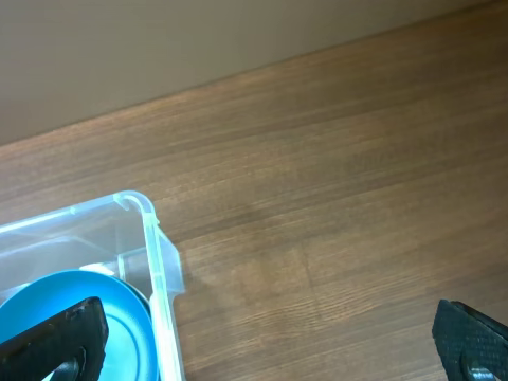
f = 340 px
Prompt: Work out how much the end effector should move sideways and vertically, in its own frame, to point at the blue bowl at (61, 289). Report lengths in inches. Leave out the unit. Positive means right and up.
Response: (-9.3, -7.2)

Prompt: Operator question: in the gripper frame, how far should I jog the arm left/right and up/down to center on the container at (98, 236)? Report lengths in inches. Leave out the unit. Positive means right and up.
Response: (-7.7, -5.1)

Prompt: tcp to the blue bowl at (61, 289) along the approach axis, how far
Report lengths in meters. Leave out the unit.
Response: 0.218

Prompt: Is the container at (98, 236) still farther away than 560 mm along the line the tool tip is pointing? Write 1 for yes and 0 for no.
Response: 0

